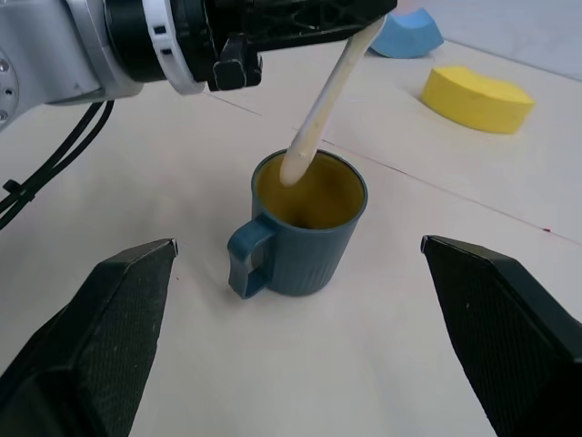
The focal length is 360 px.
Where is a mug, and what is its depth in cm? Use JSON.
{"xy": [294, 240], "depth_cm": 22.0}
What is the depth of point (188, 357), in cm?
24.3
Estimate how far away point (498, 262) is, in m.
0.073
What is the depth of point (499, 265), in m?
0.072
